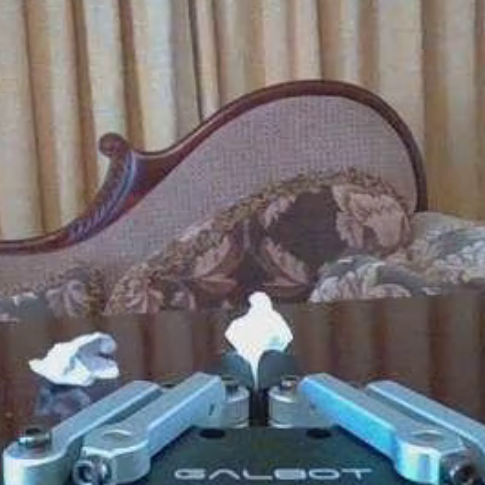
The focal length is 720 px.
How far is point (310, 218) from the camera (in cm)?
158.9
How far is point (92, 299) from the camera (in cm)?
170.0
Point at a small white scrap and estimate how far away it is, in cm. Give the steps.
Location: (81, 361)
Opposite edges: (37, 372), (113, 352)
Apparent size = sqrt((113 - 37)^2 + (372 - 352)^2) = 79 px
Real size: about 6.0 cm
Distance from the camera = focal length * real size / apparent size = 720 * 6.0 / 79 = 54.7 cm
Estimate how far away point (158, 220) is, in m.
1.828
